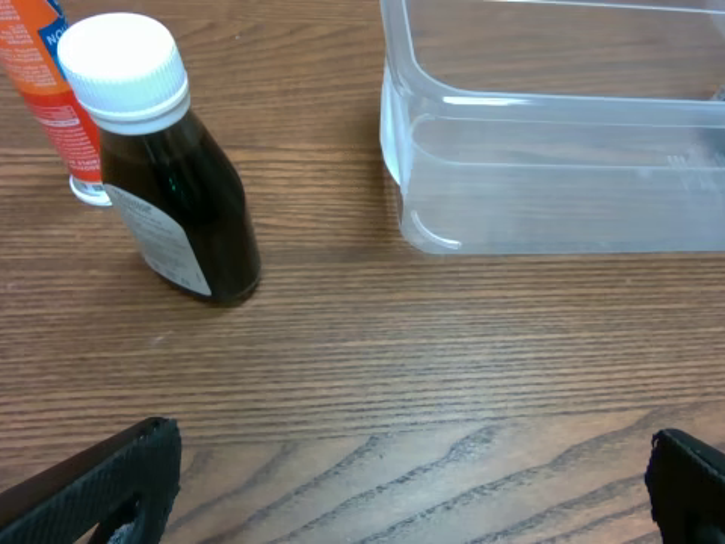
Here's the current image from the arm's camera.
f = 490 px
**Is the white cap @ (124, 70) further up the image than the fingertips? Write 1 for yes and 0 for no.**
1.

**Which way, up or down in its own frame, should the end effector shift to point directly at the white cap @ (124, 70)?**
To aim directly at the white cap @ (124, 70), the end effector must shift, in its own frame, up.

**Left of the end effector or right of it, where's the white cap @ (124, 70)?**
My answer: left.

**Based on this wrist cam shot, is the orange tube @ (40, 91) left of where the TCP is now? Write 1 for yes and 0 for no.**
1

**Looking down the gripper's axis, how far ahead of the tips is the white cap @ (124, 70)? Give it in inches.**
I'd say 2.6 inches.

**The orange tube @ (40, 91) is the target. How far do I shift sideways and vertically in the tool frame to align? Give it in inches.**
Move 5.6 inches to the left and 2.1 inches up.

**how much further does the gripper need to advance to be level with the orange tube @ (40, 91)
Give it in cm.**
12.6 centimeters ahead.

